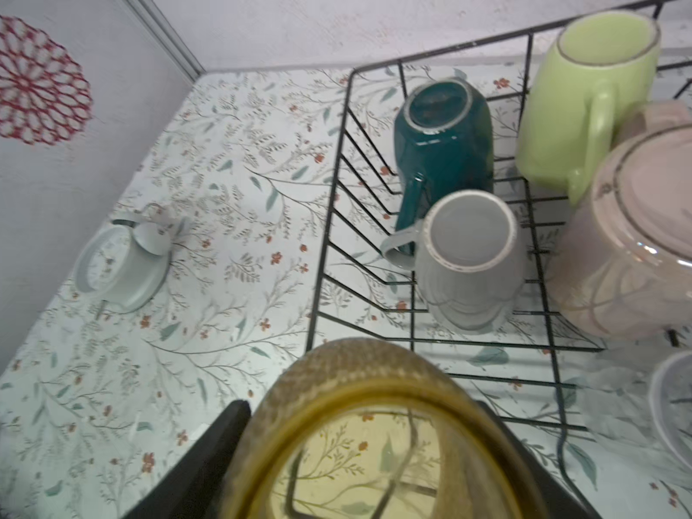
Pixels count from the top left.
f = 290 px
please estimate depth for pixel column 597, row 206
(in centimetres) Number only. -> 14.1
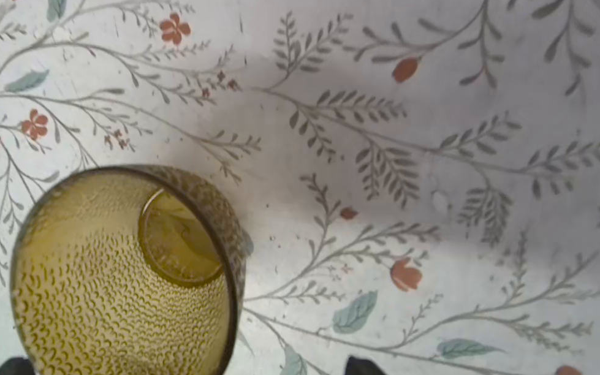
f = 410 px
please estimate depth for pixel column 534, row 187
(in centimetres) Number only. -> 19.0
